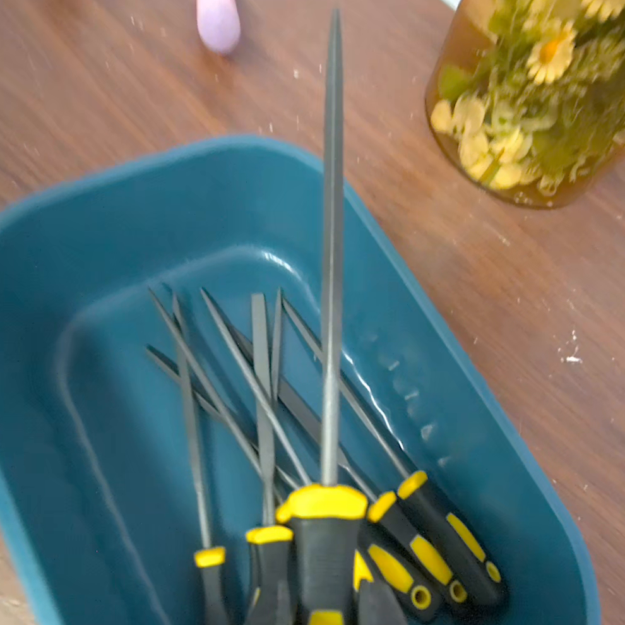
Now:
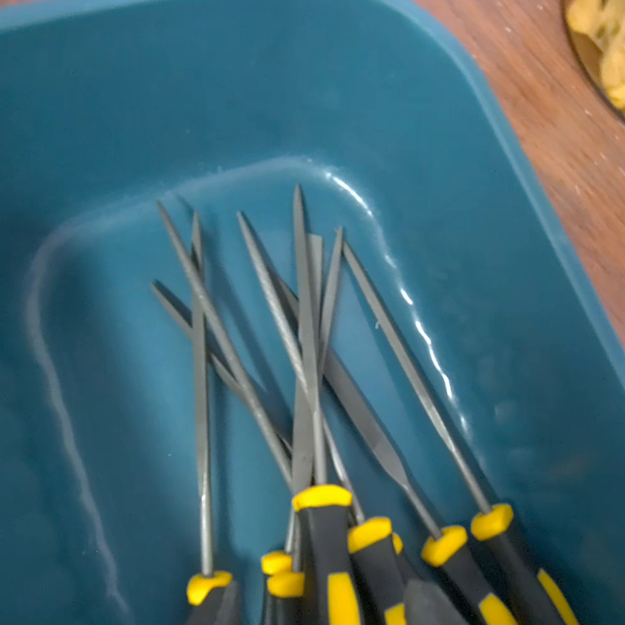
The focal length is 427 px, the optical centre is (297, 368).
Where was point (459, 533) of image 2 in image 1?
[390, 496]
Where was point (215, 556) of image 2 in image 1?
[212, 535]
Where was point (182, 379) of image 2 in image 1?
[173, 413]
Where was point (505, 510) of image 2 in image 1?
[419, 475]
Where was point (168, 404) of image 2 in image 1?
[165, 432]
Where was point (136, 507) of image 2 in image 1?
[148, 508]
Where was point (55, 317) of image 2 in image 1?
[76, 379]
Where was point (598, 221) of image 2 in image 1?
[472, 261]
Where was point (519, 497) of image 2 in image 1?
[430, 465]
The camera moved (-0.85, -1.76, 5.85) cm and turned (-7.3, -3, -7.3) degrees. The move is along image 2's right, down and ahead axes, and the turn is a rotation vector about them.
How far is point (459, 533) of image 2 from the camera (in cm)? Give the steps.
In image 1: (390, 496)
Lens distortion: small, but non-square pixels can throw off triangulation
Depth ~ 14.8 cm
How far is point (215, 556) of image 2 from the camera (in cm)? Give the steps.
In image 1: (212, 535)
Lens distortion: small, but non-square pixels can throw off triangulation
Depth ~ 14.3 cm
